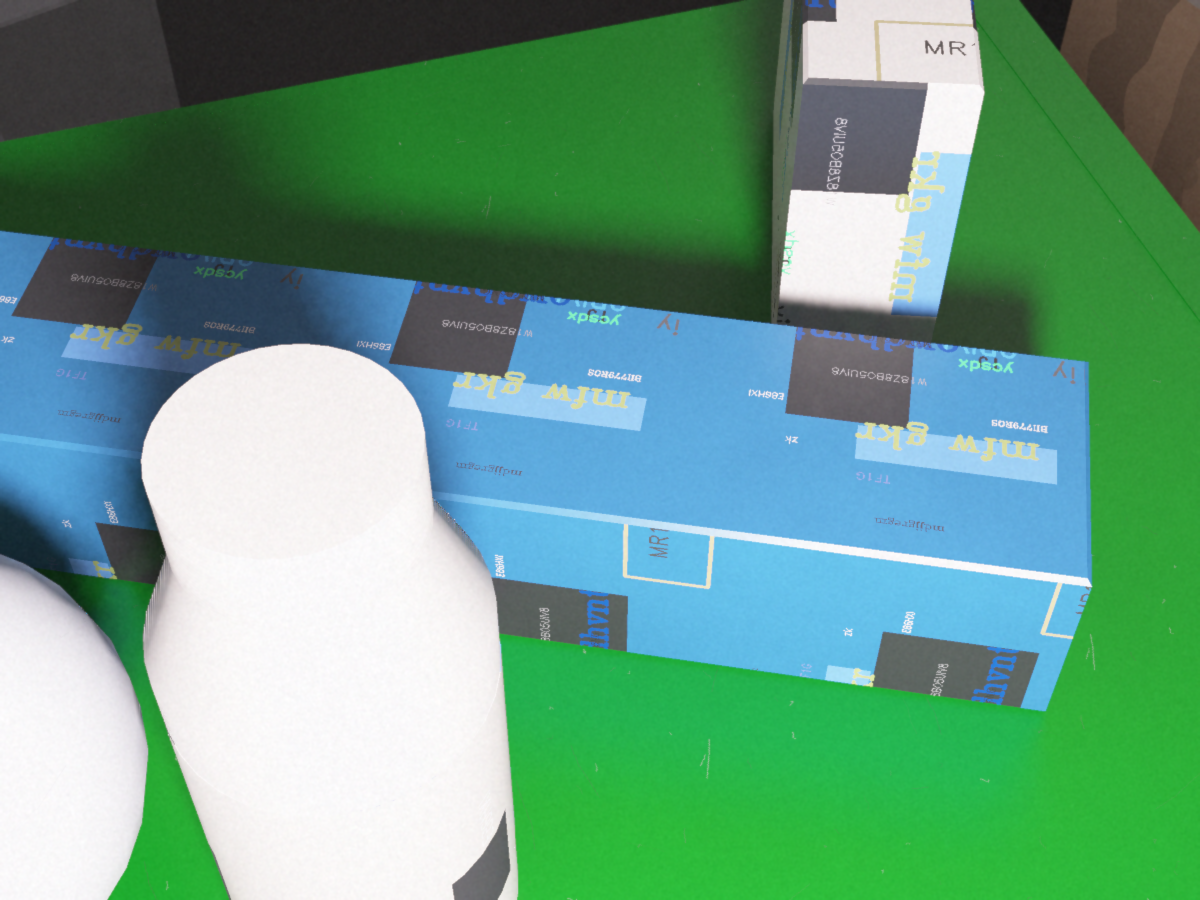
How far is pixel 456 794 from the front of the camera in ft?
0.704

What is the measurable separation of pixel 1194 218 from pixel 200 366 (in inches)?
34.35

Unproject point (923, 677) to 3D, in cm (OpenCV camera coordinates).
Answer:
(5.3, 3.7, 28.3)

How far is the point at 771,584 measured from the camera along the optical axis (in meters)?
0.270

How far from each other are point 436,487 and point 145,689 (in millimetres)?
64

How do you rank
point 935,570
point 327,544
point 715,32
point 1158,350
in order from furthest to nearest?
1. point 715,32
2. point 1158,350
3. point 935,570
4. point 327,544

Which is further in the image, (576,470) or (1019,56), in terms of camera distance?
(1019,56)

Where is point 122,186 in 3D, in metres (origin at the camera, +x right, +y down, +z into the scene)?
(-0.101, -0.056, 0.368)

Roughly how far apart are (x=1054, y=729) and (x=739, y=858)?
0.057 metres

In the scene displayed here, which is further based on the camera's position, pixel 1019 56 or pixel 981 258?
pixel 1019 56

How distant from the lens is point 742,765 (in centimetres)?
27.9

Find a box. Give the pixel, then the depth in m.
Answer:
(870,160), 0.290 m

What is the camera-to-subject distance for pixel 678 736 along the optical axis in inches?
11.11

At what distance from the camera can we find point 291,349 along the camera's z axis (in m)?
0.194

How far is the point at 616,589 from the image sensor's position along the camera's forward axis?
0.279 metres

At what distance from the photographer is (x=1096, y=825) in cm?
27.2

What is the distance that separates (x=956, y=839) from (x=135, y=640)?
0.139 metres

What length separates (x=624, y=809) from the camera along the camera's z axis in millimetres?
274
